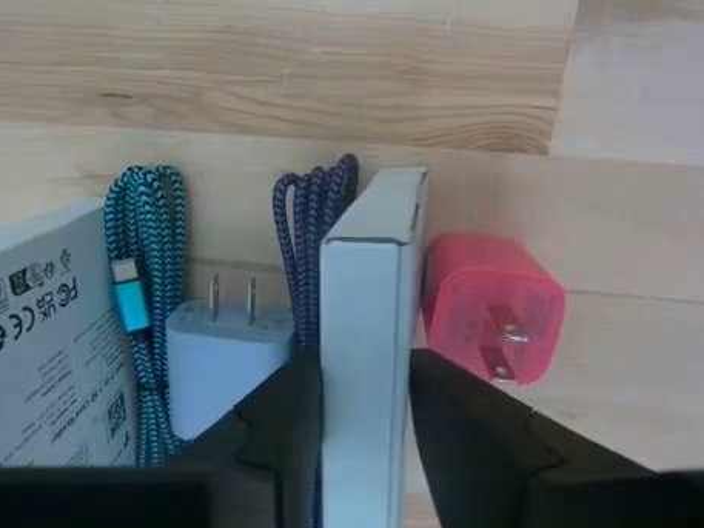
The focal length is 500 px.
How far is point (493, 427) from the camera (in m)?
0.069
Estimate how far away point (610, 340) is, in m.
0.175
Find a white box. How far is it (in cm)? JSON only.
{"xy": [373, 243], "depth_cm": 8.3}
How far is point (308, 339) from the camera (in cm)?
16.6
